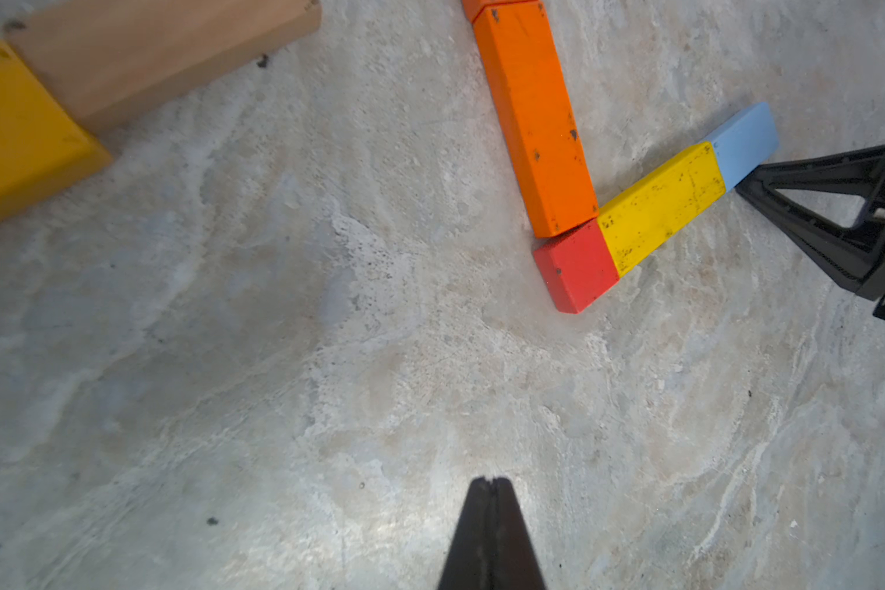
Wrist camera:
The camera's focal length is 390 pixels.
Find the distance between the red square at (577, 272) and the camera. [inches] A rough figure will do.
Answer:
Roughly 7 in.
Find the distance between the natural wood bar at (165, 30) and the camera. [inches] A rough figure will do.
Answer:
Roughly 4 in.
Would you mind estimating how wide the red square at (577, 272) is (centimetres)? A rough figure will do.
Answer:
Approximately 3 cm.
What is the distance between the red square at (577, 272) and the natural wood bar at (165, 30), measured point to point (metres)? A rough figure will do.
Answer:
They're about 0.16 m apart.
